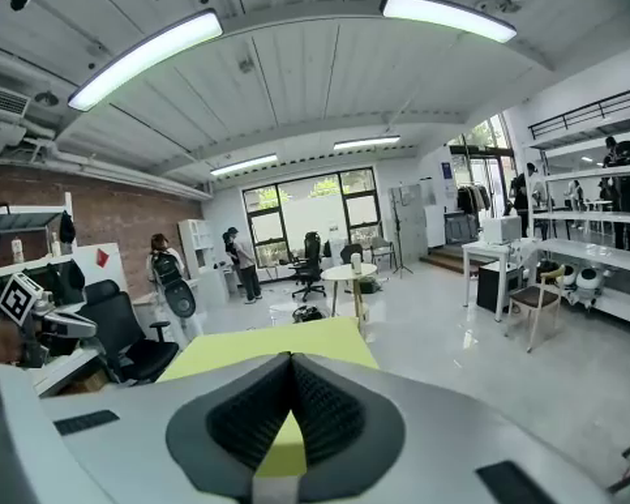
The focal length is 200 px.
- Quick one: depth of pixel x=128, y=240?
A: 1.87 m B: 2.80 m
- B
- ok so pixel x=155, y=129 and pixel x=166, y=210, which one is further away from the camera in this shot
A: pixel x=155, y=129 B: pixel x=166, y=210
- B
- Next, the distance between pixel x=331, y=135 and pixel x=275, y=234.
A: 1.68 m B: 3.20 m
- B
